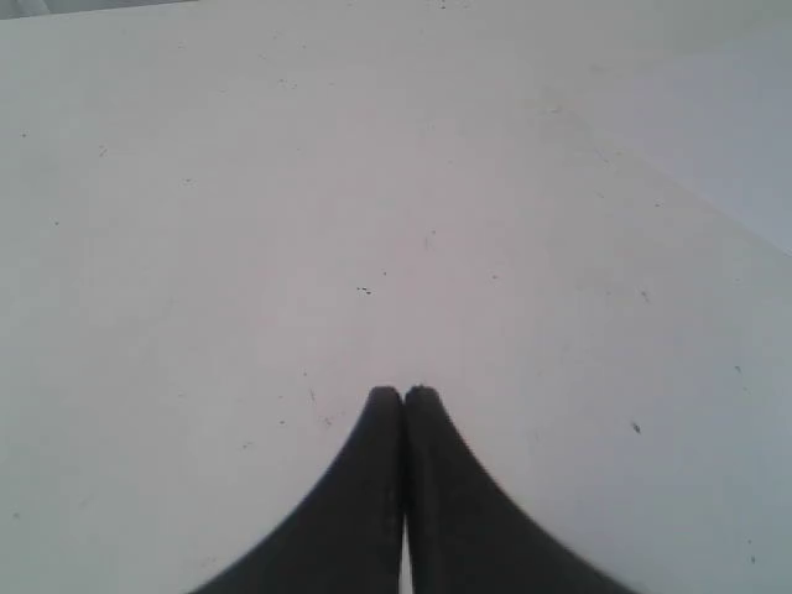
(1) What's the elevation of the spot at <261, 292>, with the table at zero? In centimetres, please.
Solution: 0.0 cm
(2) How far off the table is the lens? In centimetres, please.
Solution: 22.0 cm
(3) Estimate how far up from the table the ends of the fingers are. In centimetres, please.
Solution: 11.6 cm
